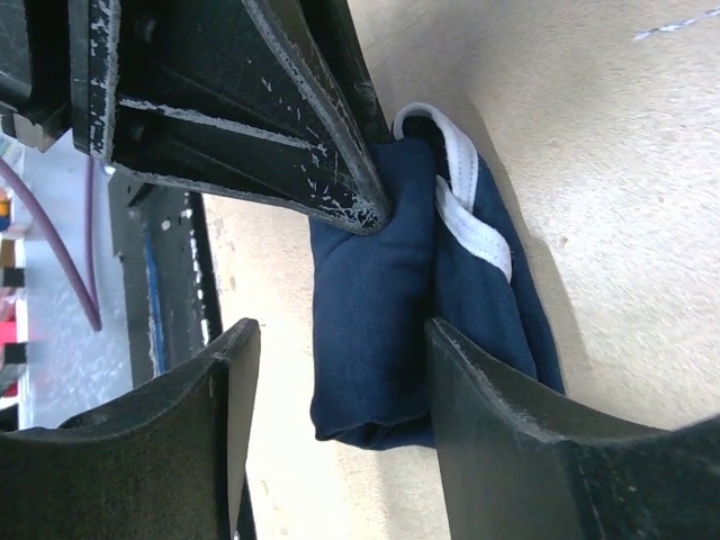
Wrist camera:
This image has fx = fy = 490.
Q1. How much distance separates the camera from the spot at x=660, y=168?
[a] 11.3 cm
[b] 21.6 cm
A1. a

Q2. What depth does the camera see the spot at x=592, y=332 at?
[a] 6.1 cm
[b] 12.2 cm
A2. b

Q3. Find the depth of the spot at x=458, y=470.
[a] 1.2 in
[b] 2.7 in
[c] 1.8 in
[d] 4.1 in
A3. d

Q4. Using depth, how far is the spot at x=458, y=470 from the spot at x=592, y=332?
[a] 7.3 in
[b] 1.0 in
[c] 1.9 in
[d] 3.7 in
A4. c

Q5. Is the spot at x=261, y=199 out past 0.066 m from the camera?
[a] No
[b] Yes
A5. b

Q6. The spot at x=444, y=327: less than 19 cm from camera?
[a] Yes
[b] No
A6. a

